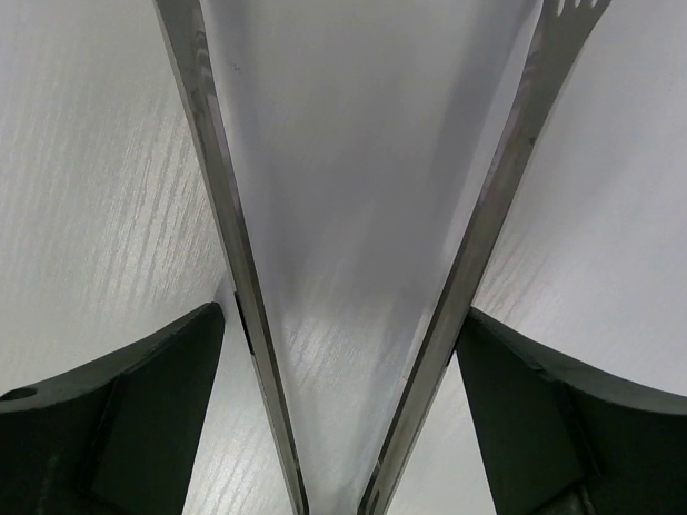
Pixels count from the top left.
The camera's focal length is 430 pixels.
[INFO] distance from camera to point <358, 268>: 15 cm
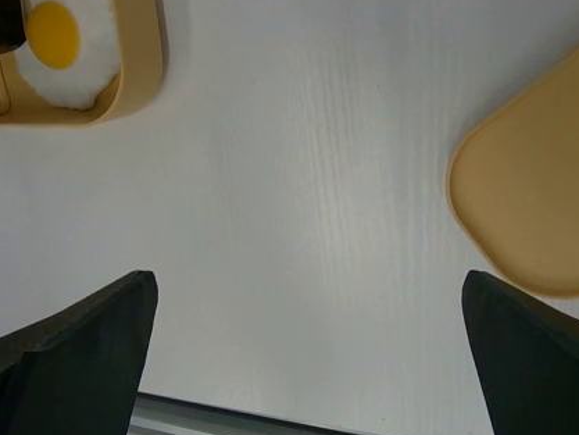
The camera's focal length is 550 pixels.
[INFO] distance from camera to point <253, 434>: 40 cm
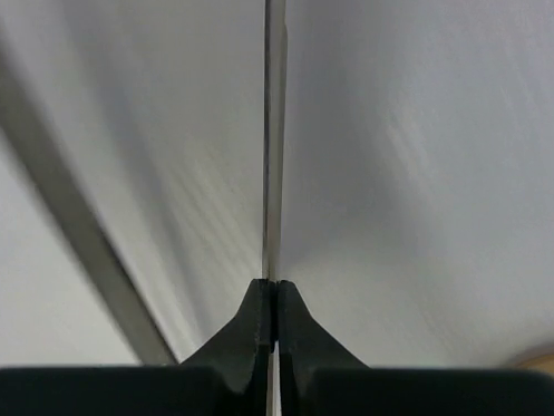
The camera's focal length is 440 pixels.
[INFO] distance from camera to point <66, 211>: 16 cm
